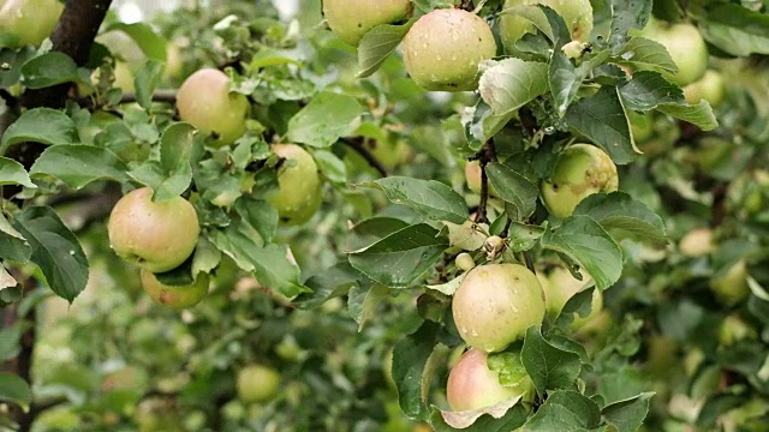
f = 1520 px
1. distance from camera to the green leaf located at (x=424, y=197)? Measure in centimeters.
110.1 cm
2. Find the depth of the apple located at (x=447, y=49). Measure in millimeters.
1061 mm
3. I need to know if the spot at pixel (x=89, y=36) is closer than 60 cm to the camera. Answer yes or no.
No
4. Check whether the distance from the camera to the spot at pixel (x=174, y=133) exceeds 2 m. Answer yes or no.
No
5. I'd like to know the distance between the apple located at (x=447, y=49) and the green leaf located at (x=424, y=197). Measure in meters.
0.111 m
